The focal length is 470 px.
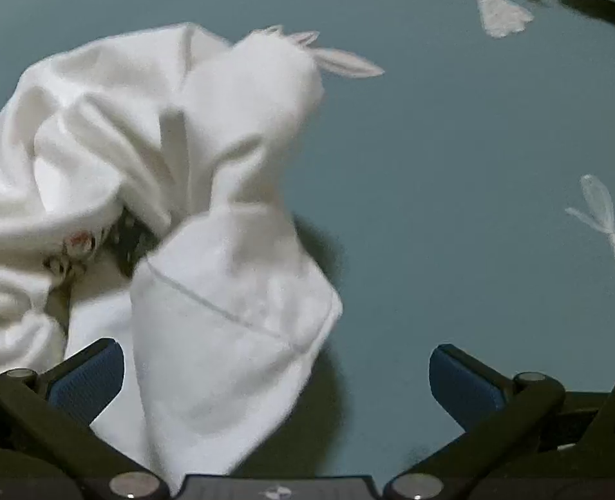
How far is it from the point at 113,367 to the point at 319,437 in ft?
0.422

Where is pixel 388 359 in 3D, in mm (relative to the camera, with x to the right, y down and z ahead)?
(42, 56, 241)

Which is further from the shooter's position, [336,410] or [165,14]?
[165,14]

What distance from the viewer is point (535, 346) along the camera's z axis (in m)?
0.253

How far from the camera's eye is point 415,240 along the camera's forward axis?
0.936 ft

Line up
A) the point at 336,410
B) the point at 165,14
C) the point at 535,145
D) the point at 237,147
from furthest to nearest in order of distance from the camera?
the point at 165,14 > the point at 535,145 > the point at 336,410 > the point at 237,147

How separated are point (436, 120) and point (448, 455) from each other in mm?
324

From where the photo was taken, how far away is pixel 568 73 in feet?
1.419

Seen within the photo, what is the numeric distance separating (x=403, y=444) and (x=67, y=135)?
201mm

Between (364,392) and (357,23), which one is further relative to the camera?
(357,23)

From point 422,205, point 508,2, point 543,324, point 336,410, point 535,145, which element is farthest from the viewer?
point 508,2

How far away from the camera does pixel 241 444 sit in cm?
12.2

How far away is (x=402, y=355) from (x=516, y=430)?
0.569 feet

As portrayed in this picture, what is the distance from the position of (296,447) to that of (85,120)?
0.550 feet

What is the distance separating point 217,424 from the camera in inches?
4.78

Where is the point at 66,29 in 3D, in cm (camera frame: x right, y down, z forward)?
(-22.8, -21.0, 38.1)

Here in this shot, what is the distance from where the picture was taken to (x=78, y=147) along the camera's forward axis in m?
0.157

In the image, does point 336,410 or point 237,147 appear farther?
point 336,410

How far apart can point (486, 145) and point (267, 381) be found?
28.7cm

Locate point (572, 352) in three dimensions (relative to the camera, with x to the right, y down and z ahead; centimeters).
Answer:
(16.0, 6.2, 25.3)

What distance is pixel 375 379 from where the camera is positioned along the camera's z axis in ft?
0.768

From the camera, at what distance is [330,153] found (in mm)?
317

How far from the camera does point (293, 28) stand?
1.330 feet
